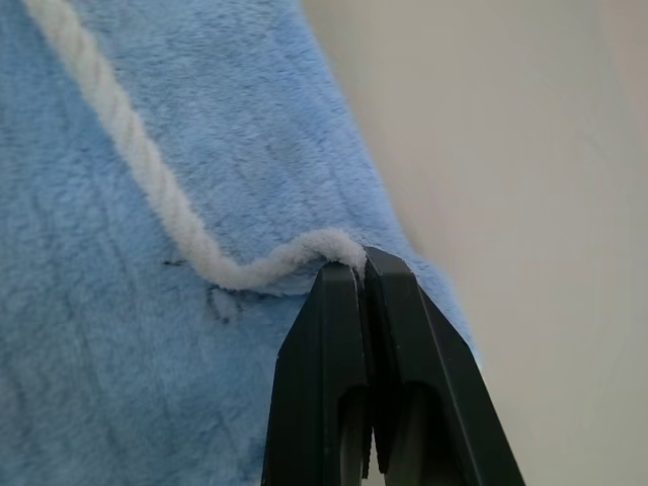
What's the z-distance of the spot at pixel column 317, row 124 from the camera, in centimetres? roughly 11 centimetres
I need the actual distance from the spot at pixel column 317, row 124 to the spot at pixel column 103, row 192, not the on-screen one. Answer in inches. roughly 2 inches
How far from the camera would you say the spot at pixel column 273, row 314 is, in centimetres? roughly 9 centimetres
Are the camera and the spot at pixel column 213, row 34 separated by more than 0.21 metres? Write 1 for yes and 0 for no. 0
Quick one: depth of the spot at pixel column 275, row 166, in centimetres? roughly 10 centimetres
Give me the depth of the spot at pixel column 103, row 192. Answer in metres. roughly 0.08 metres
